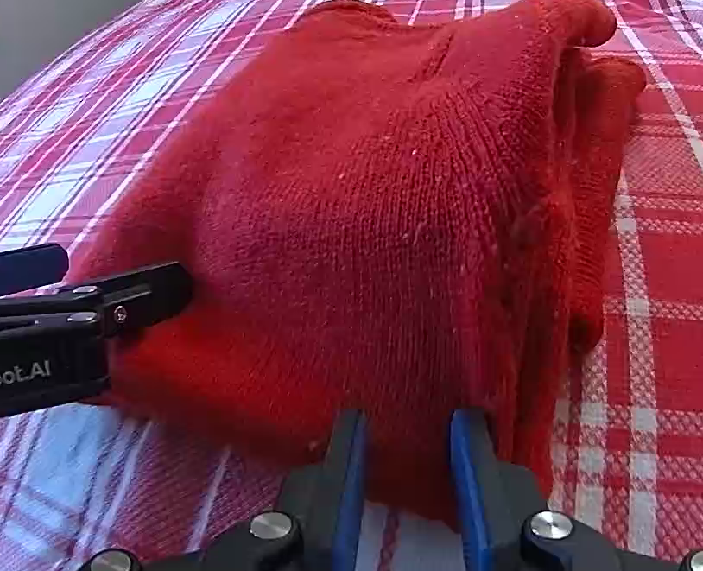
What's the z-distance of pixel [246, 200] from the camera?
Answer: ~0.165 m
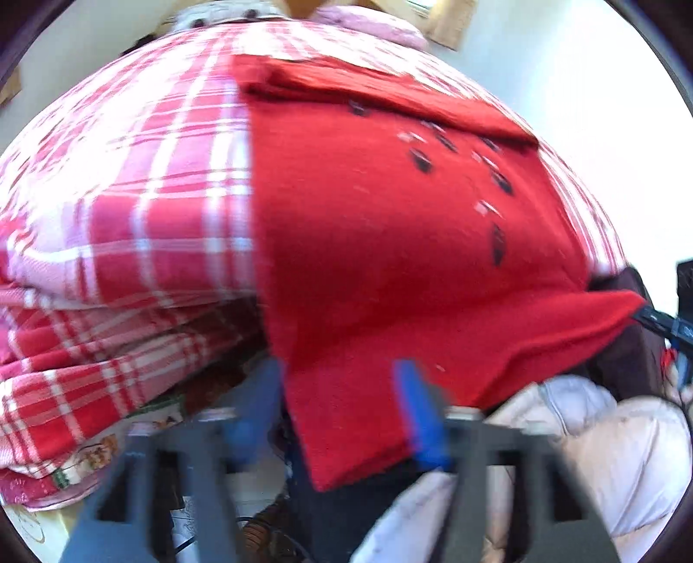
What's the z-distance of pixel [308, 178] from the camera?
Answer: ~0.118 m
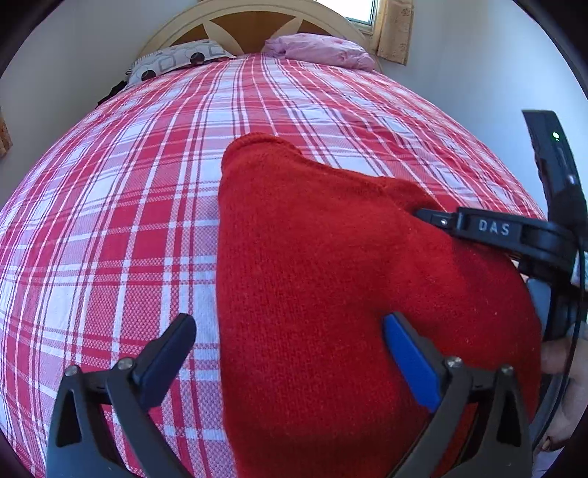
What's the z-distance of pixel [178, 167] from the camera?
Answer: ~0.237 m
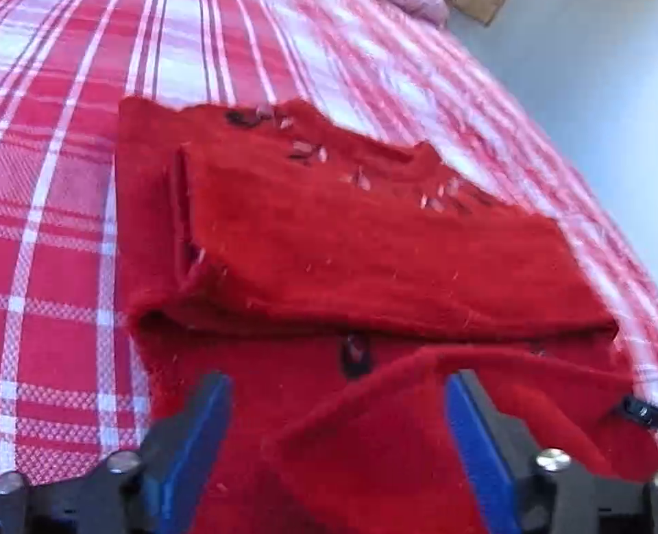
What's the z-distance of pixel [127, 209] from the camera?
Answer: ~0.201 m
